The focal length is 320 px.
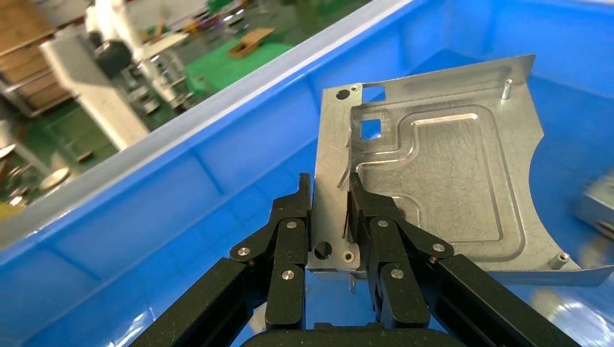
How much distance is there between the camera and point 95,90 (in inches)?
63.50

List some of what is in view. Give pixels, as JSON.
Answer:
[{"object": "blue bin", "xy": [216, 144]}, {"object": "silvery stamped plate", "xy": [442, 181]}]

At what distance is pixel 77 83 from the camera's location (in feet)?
5.06

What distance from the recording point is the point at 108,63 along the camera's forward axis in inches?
66.71
